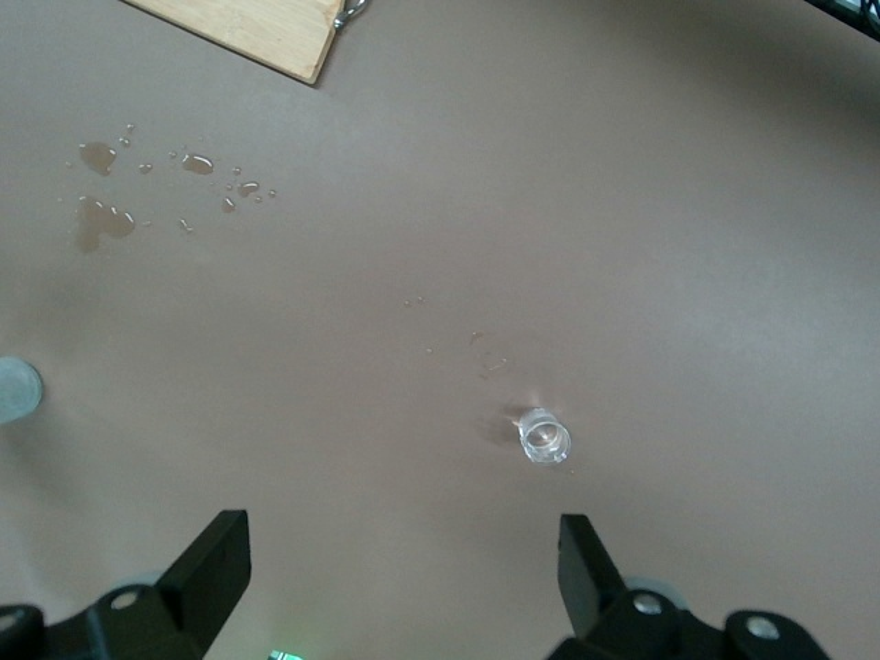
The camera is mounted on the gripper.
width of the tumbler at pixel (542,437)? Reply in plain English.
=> Just about 5 cm.
